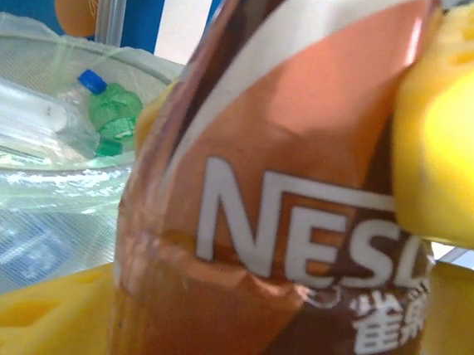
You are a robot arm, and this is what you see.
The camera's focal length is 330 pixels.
(1) Vertically in the frame, which direction is the brown bottle from the blue cap at pixel (89, 79): down or up?
Solution: down
(2) what side of the blue cap at pixel (89, 79) is the gripper on, horizontally speaking, in this image?
Solution: right
(3) in this photo, which way does the blue cap at pixel (89, 79) have to slide to end up at the brown bottle: right or left?
Solution: right
(4) If someone dragged the blue cap at pixel (89, 79) to the brown bottle, would that drag bring the object closer to the camera or farther from it?
Solution: closer
